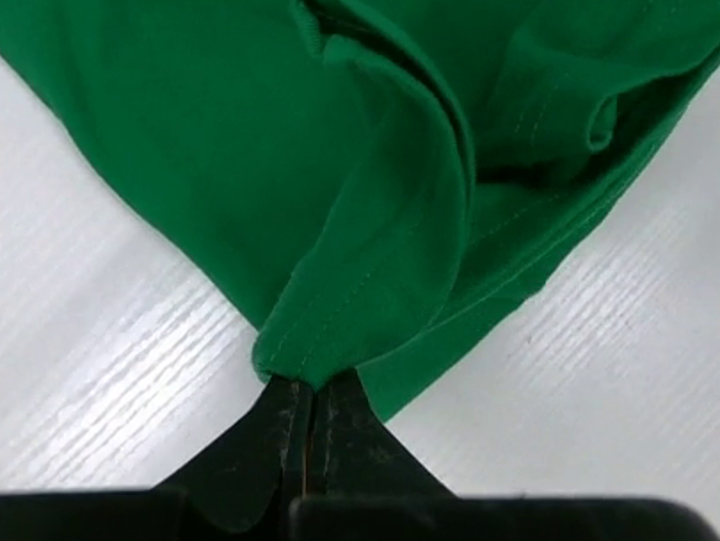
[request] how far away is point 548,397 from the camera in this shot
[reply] Point 548,397 sits about 28.0 cm away.
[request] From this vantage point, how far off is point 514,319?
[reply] I'd estimate 27.8 cm.
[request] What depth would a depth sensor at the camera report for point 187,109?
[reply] I'd say 26.1 cm.
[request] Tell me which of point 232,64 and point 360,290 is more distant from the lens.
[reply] Point 232,64 sits farther back.
